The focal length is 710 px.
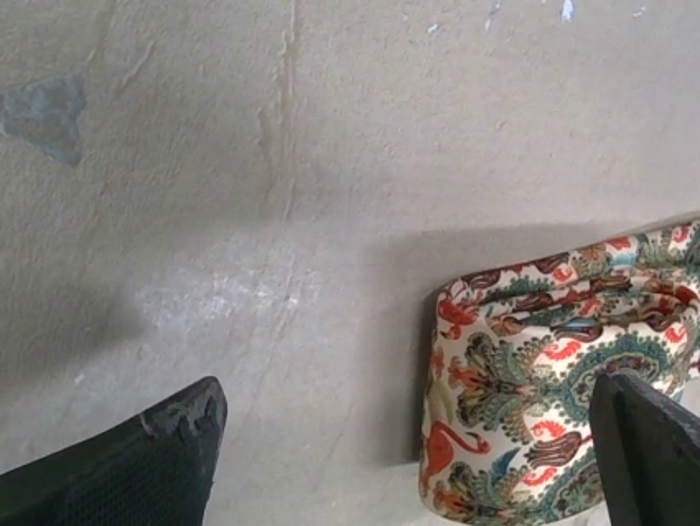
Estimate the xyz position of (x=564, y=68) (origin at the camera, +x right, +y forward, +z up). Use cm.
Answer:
(6.9, 22.0, 6.2)

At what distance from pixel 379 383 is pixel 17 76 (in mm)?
123

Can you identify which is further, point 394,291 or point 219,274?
point 394,291

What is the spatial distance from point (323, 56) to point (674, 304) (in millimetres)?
131

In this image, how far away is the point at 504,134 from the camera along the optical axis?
0.215 metres

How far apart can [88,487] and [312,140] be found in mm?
106

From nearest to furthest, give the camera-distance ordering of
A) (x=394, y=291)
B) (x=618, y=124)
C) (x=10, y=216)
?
(x=10, y=216)
(x=394, y=291)
(x=618, y=124)

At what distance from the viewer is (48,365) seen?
6.44 inches

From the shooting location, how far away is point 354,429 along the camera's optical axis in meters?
0.215

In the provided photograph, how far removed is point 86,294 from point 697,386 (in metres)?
0.282

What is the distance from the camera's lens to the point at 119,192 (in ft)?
0.529

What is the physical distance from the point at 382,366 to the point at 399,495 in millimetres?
49

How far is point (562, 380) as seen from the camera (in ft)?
0.613

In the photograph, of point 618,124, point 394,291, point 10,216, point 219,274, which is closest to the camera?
point 10,216

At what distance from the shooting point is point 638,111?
0.805 feet

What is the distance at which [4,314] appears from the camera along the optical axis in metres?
0.156

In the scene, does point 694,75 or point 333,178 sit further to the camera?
point 694,75

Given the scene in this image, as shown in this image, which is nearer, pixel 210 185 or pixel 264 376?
pixel 210 185

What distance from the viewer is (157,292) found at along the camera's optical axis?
17.1cm

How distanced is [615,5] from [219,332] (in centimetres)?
16.3

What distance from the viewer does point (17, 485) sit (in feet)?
0.315

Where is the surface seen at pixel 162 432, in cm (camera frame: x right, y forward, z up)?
(-3.0, 12.1, -2.8)

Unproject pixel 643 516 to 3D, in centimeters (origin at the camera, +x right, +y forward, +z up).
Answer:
(5.3, 12.0, -4.6)
